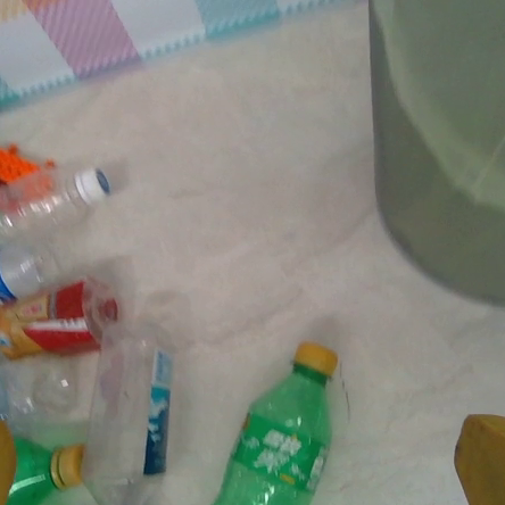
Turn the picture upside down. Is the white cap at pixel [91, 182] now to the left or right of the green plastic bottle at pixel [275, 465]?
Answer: right
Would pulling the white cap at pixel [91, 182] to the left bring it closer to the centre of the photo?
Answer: no
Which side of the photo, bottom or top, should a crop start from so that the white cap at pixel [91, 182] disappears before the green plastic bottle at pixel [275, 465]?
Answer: top
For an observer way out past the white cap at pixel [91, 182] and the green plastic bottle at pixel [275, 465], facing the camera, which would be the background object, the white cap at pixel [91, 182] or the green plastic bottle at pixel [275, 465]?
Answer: the green plastic bottle
